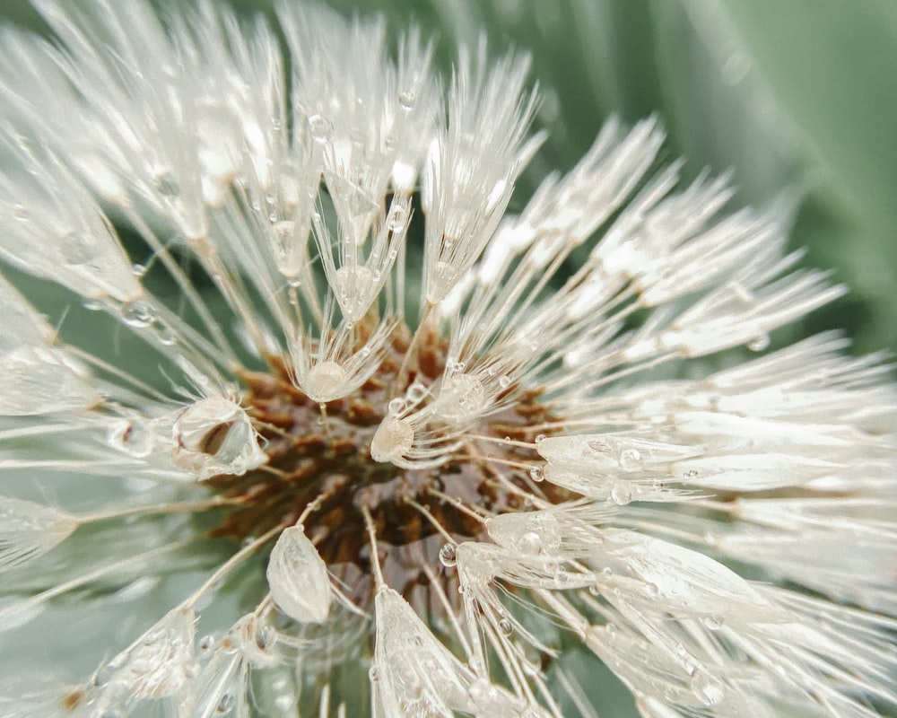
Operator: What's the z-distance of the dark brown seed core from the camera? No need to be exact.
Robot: 5 cm
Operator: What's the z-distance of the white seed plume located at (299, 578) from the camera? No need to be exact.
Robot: 5 cm
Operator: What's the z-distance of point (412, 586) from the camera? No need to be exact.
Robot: 5 cm
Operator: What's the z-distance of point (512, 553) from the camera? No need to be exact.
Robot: 5 cm
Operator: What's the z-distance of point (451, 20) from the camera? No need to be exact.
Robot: 7 cm
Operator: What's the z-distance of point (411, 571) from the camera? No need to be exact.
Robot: 5 cm
